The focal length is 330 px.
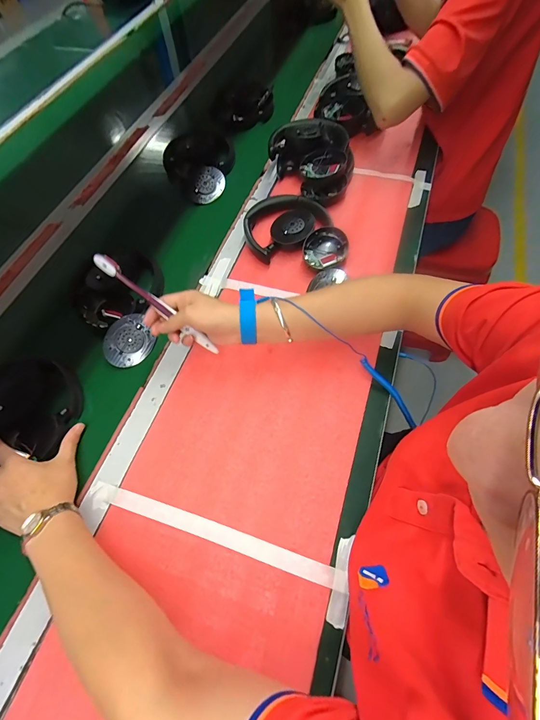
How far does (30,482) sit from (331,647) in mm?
374

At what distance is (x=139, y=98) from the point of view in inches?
71.37

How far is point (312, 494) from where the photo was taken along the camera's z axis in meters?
0.391

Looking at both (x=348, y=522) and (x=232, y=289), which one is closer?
(x=348, y=522)

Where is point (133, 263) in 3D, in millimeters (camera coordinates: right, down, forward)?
(-239, -170, 574)

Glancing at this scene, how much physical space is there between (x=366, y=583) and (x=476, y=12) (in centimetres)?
76.7

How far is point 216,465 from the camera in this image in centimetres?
41.0

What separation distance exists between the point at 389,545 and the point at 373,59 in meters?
0.725

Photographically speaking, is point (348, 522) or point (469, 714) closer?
point (469, 714)

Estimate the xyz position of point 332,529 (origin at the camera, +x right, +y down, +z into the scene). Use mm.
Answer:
(71, 193, 372)

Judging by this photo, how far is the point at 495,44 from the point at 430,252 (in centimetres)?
43.0

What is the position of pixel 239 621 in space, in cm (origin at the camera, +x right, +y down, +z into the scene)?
(-3.1, 27.1, 33.9)

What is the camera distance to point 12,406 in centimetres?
44.7

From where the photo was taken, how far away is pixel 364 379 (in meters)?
0.456

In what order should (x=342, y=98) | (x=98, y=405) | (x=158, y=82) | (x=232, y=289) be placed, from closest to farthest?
(x=98, y=405), (x=232, y=289), (x=342, y=98), (x=158, y=82)

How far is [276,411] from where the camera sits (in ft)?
1.446

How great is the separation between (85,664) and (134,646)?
37mm

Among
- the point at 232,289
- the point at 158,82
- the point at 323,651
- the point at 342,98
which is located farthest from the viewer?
the point at 158,82

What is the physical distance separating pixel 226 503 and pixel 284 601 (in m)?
0.117

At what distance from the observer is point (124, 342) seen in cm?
49.7

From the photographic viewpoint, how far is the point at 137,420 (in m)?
0.454

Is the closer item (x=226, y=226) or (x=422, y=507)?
(x=422, y=507)

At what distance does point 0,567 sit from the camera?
483 mm
